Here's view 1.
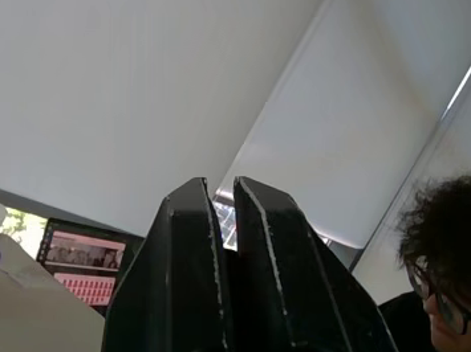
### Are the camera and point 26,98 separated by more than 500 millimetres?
yes

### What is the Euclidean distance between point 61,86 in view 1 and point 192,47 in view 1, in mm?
roughly 263 millimetres

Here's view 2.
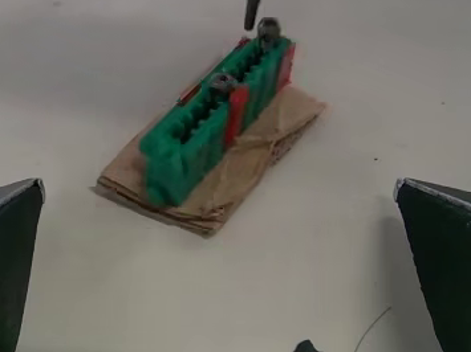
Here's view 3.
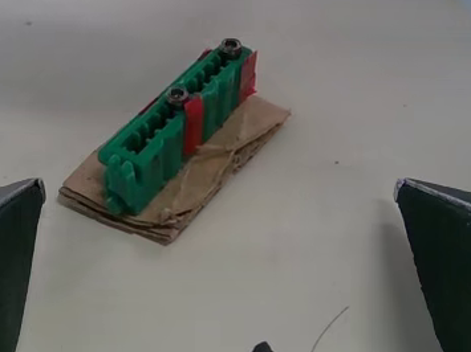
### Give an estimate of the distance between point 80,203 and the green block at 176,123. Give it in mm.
Around 27 millimetres.

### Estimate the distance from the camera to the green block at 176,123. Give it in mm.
I'd say 105 millimetres.

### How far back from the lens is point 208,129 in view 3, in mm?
The camera is 118 millimetres from point 208,129 in view 3.

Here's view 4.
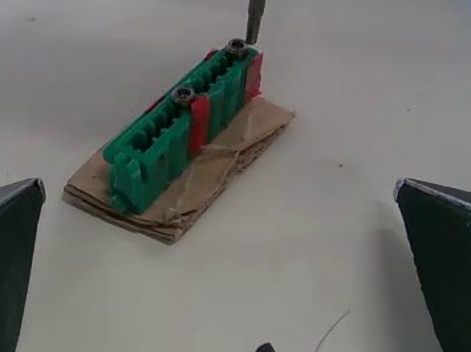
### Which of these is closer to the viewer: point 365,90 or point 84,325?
Point 84,325, by the look of it.

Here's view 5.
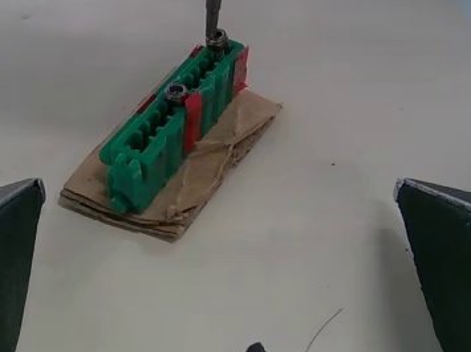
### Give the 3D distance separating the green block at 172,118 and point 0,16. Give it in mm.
Looks like 85 millimetres.

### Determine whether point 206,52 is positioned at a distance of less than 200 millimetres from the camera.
yes

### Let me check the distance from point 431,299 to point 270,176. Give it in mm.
approx 41 millimetres

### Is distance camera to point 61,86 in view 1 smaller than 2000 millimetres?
yes

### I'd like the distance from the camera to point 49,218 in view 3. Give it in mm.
107 millimetres.

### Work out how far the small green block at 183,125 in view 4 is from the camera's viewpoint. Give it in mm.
Looks like 105 millimetres.

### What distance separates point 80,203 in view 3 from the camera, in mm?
Its depth is about 108 millimetres.

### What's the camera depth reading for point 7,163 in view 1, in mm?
798 millimetres or so.

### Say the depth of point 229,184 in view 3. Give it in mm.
117 millimetres from the camera.

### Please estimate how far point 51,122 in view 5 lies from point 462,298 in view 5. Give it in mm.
Estimated: 95 millimetres.

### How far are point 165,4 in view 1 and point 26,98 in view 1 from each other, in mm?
roughly 289 millimetres

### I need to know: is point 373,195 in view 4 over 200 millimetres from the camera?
no

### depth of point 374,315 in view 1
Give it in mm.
Approximately 65 millimetres.

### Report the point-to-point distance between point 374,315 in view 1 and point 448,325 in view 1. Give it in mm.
671 millimetres or so.

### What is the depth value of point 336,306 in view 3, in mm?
Looks like 99 millimetres.

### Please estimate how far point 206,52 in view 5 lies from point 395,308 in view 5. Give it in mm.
66 millimetres or so.

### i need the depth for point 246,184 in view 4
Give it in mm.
That's 117 millimetres.

